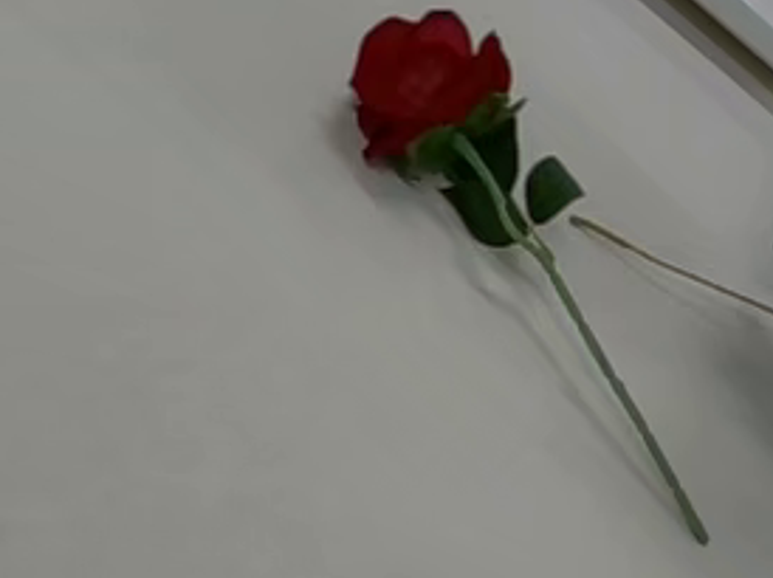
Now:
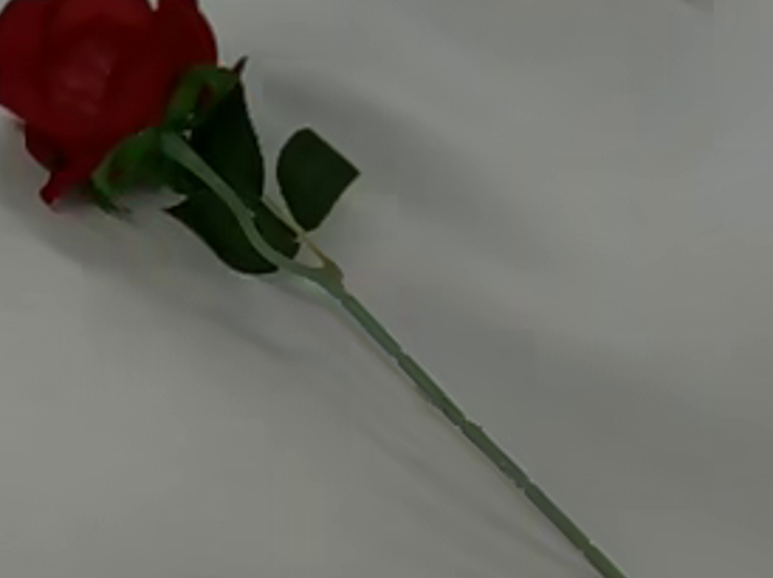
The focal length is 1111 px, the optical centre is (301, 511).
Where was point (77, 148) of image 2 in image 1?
[403, 125]
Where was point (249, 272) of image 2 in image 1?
[487, 243]
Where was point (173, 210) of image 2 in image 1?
[443, 190]
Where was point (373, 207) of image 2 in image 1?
[576, 231]
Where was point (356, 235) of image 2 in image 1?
[561, 245]
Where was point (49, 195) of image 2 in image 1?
[368, 155]
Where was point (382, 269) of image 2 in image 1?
[574, 272]
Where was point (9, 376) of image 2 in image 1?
[323, 256]
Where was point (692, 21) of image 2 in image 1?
out of view
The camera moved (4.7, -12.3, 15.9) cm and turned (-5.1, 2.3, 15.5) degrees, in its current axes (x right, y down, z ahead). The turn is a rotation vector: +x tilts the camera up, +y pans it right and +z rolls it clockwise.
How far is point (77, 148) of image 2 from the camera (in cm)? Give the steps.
Match in image 1: (403, 125)
Lens distortion: small
Without the rotation = (403, 125) rotated by (5.1, -2.3, -15.5) degrees = (237, 4)
Disparity in x = 237 − 77 = 160 px
Pixels from centre = 237 − 301 = -64 px
Depth = (focal length × move right − pixels from centre × move ahead) / disparity = (1111 × 4.7 − (-64) × 15.9) / 160 = (5221.7 − (-1017.6)) / 160 = 6239.3 / 160 = 39.0 cm
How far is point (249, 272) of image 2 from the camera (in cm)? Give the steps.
Match in image 1: (487, 243)
Lens distortion: small
Without the rotation = (487, 243) rotated by (5.1, -2.3, -15.5) degrees = (353, 103)
Disparity in y = 103 − 272 = -169 px
Pixels from centre = 103 − 511 = -408 px
Depth = (focal length × move down − pixels from centre × move ahead) / disparity = (1111 × (-12.3) − (-408) × 15.9) / (-169) = (-13665.3 − (-6487.2)) / (-169) = -7178.1 / (-169) = 42.5 cm
